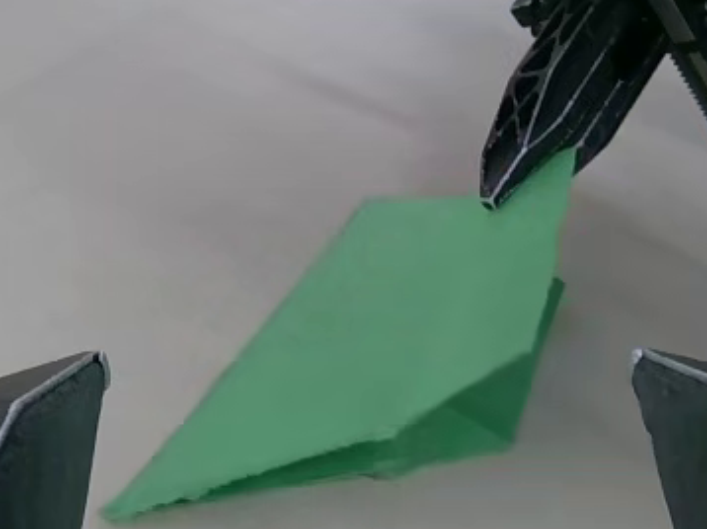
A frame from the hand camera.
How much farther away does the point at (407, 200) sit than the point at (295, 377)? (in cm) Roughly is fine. 6cm
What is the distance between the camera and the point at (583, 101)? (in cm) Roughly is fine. 23cm
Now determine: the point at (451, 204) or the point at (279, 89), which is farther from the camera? the point at (279, 89)
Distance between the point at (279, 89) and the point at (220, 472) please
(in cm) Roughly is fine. 19cm
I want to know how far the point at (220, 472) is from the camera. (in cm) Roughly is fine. 18cm
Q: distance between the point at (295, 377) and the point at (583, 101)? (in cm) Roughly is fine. 11cm
